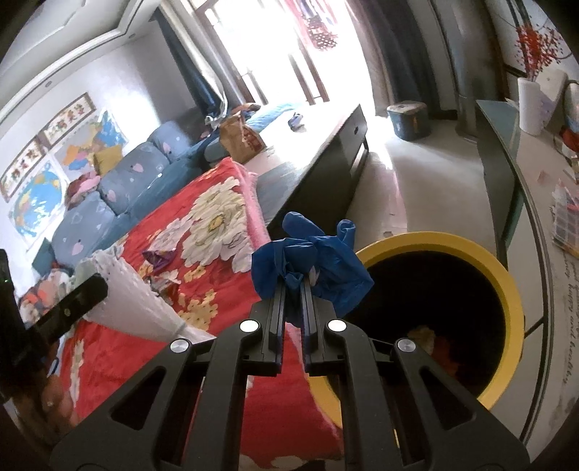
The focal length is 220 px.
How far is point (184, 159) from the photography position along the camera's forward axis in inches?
87.02

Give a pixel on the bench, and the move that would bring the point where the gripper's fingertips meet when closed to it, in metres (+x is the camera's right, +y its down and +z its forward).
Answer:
(311, 145), offset (0.097, -0.407, 0.792)

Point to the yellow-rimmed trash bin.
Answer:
(507, 286)

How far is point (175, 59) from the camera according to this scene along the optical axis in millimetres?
1968

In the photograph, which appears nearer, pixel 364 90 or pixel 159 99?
pixel 364 90

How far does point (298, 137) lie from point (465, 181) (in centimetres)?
95.0

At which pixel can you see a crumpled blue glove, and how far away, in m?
[315,261], 0.119 m

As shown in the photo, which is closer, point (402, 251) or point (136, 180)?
point (402, 251)

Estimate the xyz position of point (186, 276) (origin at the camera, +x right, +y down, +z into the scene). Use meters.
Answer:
(-0.169, 0.075, 0.335)

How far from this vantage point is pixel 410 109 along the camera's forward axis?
1.263m

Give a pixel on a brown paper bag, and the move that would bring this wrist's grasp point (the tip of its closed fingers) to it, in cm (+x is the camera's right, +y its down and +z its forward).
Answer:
(241, 140), offset (-24.2, -49.1, 91.1)

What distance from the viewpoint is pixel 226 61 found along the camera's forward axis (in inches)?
84.01

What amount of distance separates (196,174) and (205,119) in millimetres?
847

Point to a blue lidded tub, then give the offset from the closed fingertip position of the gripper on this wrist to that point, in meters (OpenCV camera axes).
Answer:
(407, 120), offset (0.852, -0.833, 1.174)

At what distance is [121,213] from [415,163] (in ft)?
9.173

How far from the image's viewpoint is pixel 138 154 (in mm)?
2245

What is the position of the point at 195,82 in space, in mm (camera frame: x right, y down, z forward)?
(-1152, -1826, 2140)

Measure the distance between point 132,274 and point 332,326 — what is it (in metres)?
0.146

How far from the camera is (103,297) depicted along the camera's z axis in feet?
0.371

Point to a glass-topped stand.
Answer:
(503,120)

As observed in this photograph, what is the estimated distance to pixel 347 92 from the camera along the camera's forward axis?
84.04 inches

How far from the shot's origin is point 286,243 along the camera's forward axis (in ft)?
0.402

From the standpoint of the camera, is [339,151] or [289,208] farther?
[339,151]
